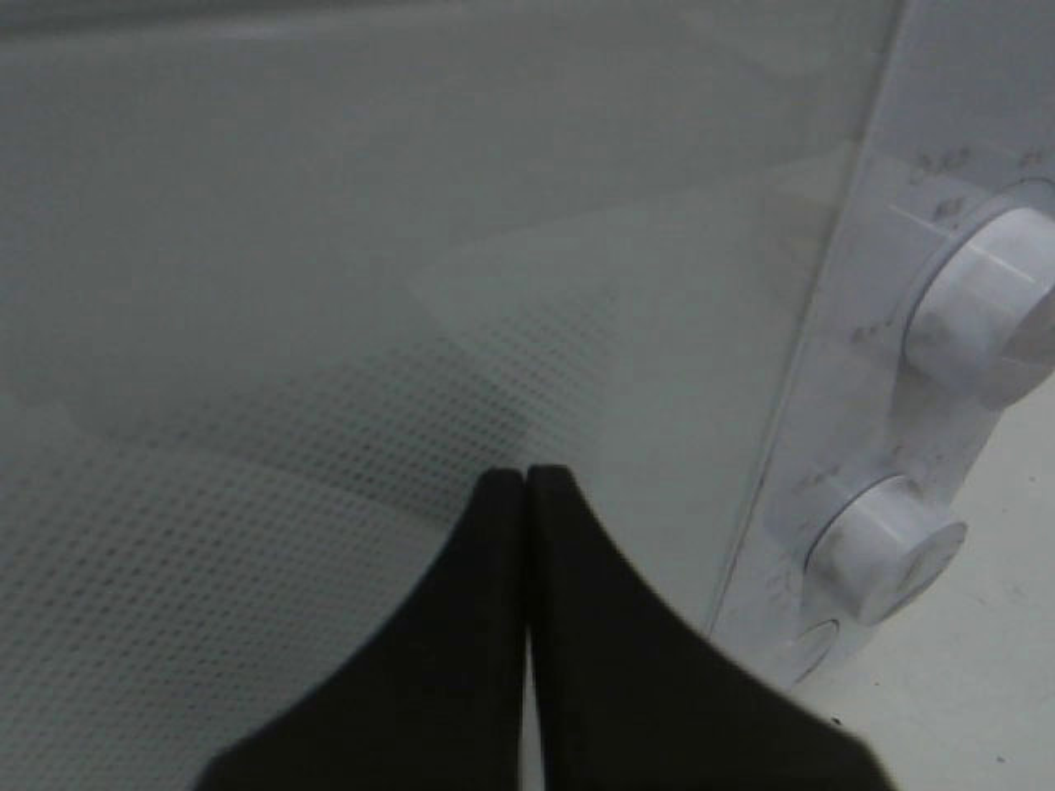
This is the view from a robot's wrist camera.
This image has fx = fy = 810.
the small round button near (881, 552) span across	1.2 inches
